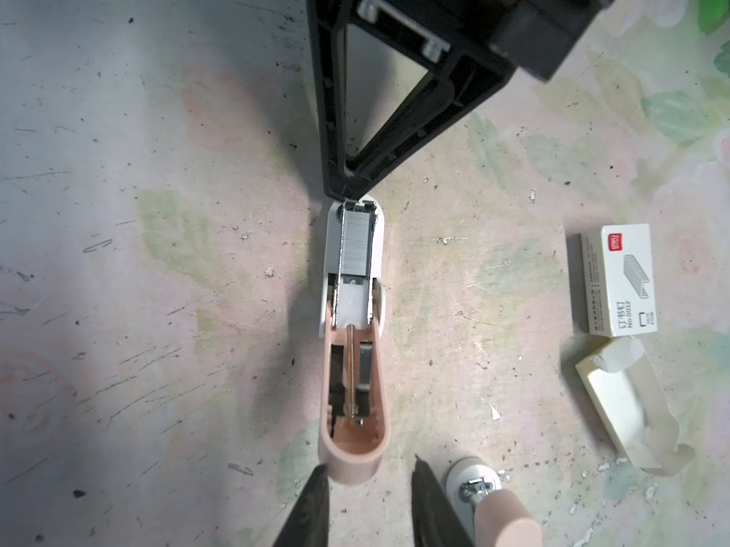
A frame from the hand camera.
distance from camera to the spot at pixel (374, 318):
0.135 m
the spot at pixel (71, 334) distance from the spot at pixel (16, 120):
0.087 m
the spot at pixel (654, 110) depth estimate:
0.190 m
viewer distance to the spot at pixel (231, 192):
0.147 m
